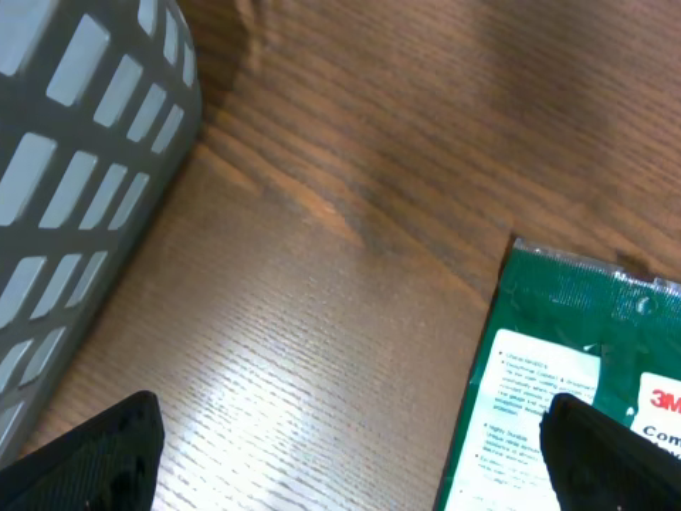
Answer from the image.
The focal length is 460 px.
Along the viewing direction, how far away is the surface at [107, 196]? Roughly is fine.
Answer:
about 0.17 m
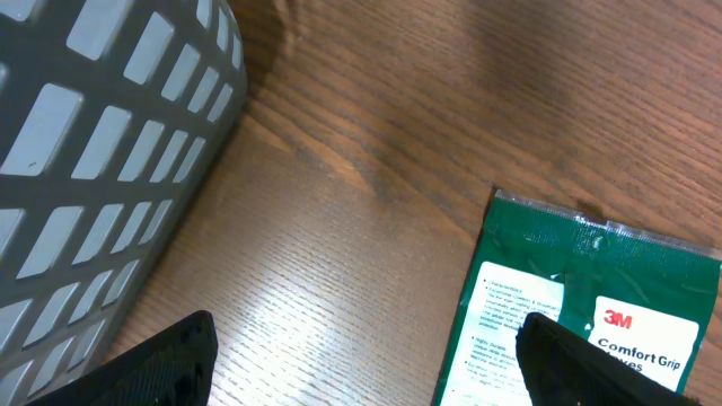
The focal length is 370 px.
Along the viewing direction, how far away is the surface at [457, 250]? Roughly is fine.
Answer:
about 0.23 m
